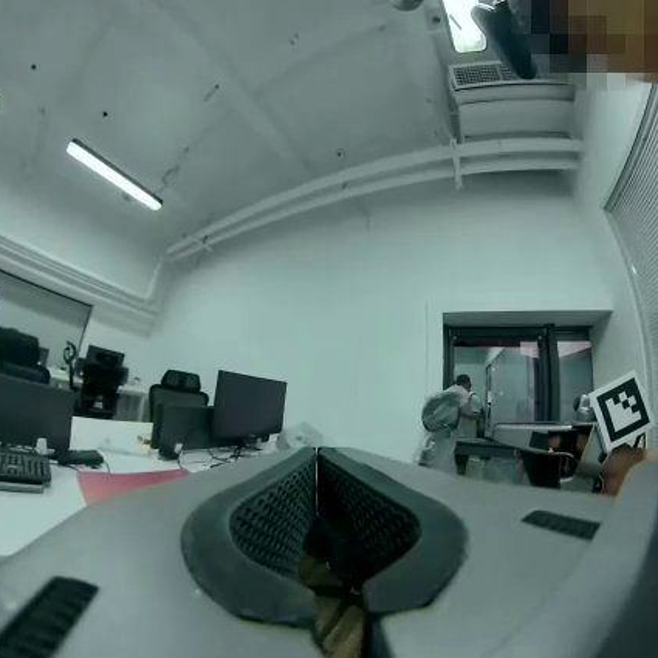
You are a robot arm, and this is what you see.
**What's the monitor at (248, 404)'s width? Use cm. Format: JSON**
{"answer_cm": 36.9}

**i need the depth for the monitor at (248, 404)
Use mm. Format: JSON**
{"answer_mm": 1302}

